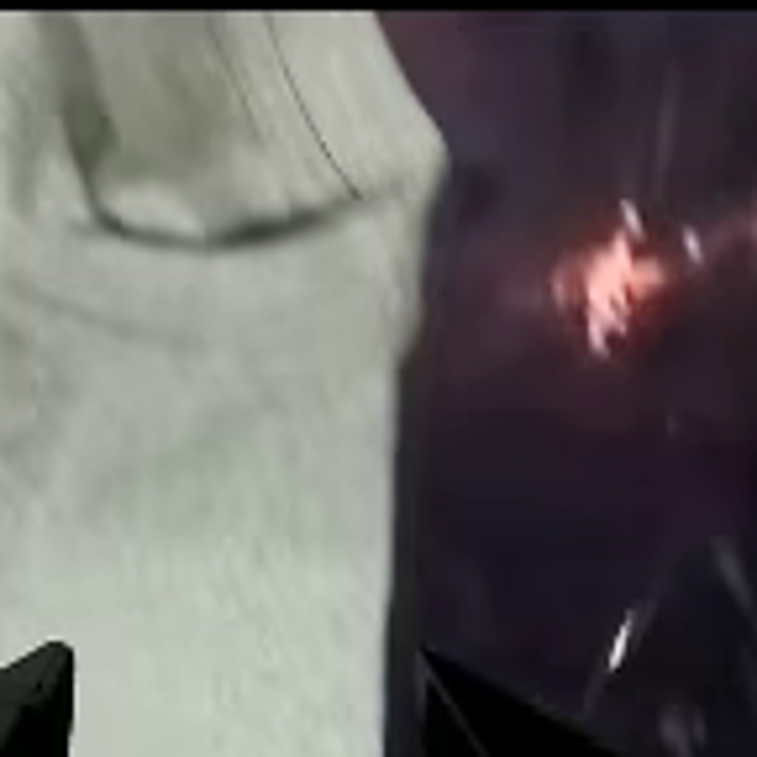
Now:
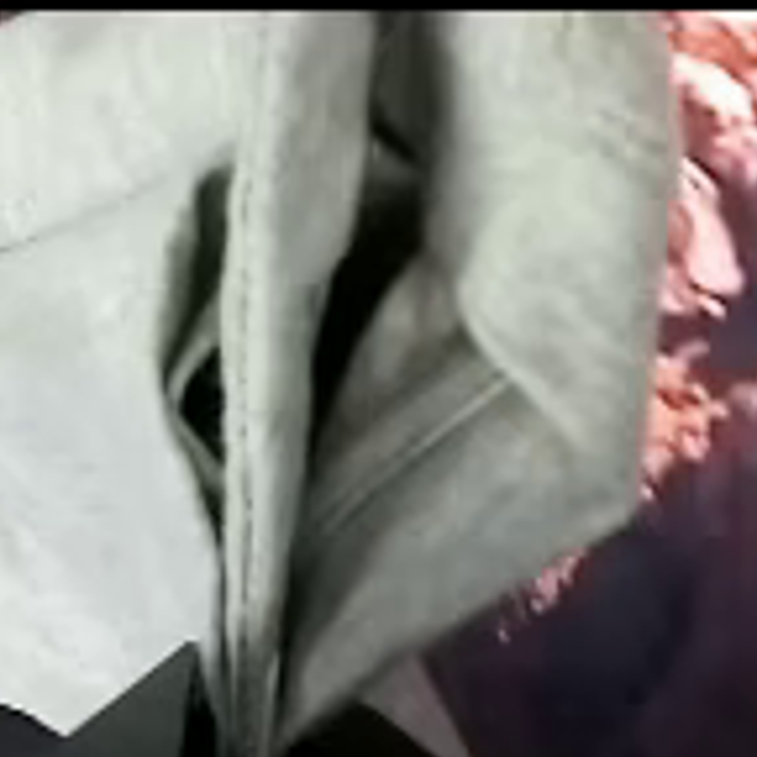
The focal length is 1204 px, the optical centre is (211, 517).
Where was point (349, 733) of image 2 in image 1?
on the gripper
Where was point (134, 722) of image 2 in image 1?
on the gripper
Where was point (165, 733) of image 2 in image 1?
on the gripper
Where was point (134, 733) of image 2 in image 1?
on the gripper
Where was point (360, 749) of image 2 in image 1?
on the gripper
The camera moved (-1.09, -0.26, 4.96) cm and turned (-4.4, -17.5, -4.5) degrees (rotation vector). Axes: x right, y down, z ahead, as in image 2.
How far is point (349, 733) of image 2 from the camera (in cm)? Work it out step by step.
Match in image 1: it moves with the camera, so can't triangulate
Depth by eye ≈ 13.2 cm
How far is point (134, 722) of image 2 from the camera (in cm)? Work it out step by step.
Match in image 1: it moves with the camera, so can't triangulate
Depth by eye ≈ 13.4 cm
